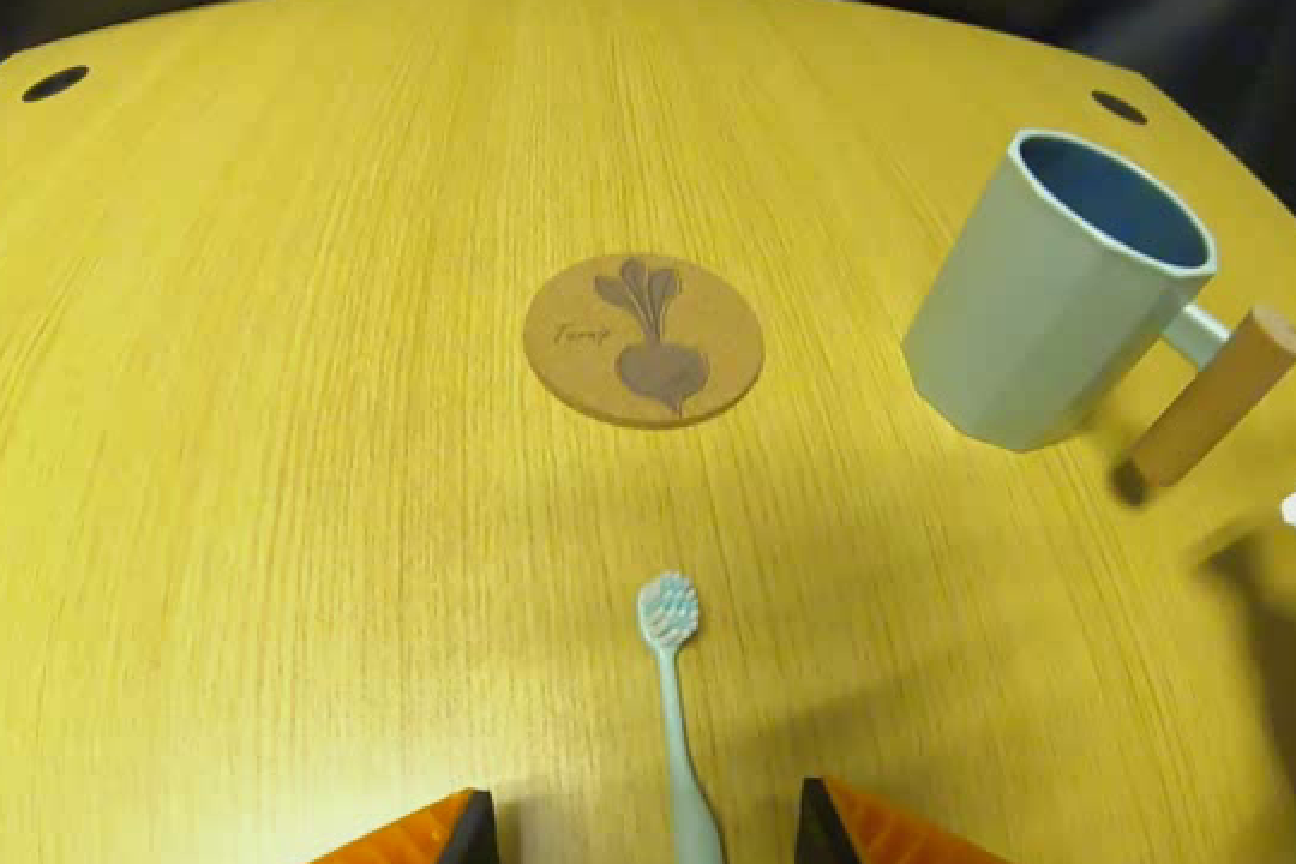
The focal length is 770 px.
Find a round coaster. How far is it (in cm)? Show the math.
Position in the image: (644, 339)
Edges: (524, 339), (762, 339)
Apparent size = 762 − 524 = 238 px
Physical size ≈ 7.9 cm
Depth = focal length × physical size / apparent size = 770 × 7.9 / 238 = 25.6 cm
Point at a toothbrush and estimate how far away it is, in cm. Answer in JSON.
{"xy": [666, 603], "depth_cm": 19.1}
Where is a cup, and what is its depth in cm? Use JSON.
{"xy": [1081, 260], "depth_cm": 17.6}
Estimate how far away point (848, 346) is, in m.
0.264
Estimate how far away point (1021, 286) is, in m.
0.197
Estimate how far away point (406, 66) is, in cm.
36.6
